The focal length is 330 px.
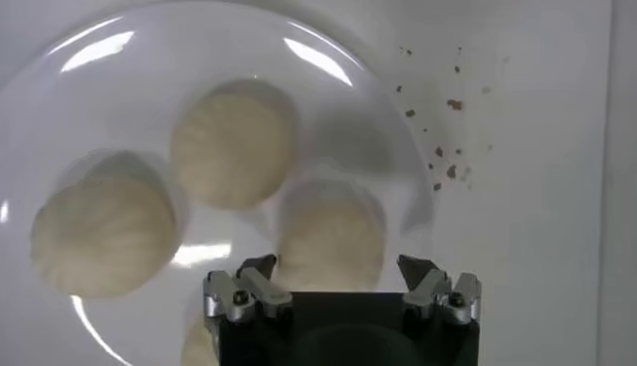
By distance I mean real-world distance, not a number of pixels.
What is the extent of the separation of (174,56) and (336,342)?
0.21 metres

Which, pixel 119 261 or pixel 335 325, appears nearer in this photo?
pixel 335 325

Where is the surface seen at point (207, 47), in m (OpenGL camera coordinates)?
(-0.079, 0.095, -0.223)

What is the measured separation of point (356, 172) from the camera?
0.25m

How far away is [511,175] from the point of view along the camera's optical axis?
11.19 inches

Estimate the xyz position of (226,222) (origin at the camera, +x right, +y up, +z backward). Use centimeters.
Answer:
(-7.2, -2.8, -24.5)

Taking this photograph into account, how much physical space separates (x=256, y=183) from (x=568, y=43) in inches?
11.66

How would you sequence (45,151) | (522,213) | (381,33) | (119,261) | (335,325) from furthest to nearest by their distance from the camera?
(522,213)
(381,33)
(45,151)
(119,261)
(335,325)

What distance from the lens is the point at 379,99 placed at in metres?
0.24

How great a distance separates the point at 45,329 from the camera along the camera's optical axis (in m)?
0.23

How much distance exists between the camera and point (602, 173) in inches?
11.69

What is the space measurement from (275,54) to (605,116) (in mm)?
299

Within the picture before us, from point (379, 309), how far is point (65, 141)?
0.745 feet

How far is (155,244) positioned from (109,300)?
0.07 m

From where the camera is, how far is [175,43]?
21.9 cm

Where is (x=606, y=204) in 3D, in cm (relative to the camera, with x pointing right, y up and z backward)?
(26.2, -1.8, -29.8)

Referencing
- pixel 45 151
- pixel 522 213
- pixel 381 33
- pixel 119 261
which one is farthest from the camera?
pixel 522 213

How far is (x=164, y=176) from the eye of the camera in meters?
0.23

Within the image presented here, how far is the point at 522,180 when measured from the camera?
0.29 m

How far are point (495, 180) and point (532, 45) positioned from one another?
12.2 centimetres

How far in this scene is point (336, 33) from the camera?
0.25 meters

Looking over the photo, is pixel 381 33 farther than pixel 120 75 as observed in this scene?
Yes

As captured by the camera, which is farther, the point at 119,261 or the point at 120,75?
the point at 120,75
